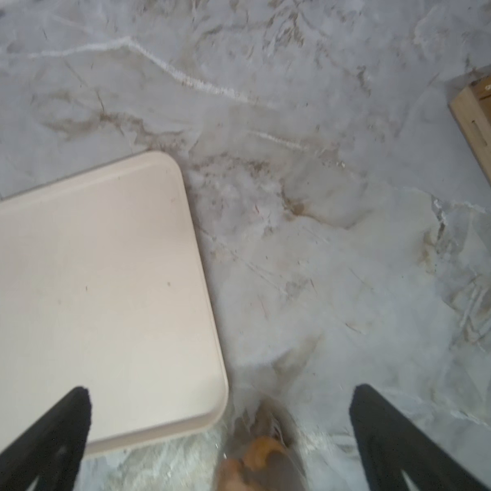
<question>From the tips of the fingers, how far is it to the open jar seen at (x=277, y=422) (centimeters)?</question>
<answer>Close to 19.7 centimetres.</answer>
